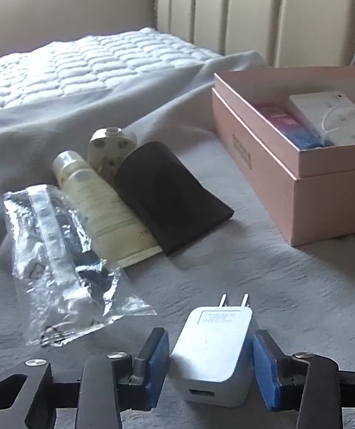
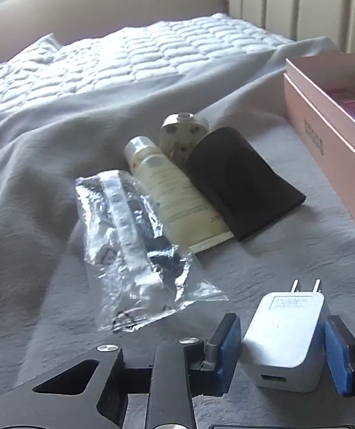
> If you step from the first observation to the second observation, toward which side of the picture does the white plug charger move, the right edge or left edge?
Right edge.
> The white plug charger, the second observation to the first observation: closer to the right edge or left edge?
Left edge.
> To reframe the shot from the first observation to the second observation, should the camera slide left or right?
Left.
